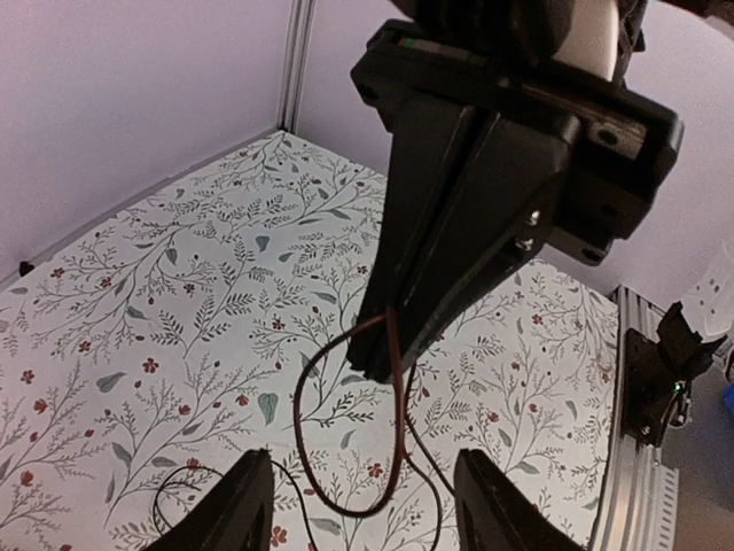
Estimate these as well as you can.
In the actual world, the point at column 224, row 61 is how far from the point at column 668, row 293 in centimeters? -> 87.6
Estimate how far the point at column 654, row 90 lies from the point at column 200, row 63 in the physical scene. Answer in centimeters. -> 68.7
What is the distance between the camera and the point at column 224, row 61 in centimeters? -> 54.7
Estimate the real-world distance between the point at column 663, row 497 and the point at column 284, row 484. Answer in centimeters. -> 44.5
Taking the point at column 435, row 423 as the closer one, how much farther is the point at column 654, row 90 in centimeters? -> 5.9
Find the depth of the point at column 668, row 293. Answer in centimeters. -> 57.1
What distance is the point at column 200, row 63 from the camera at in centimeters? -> 50.8
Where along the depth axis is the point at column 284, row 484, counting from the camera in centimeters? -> 29.4
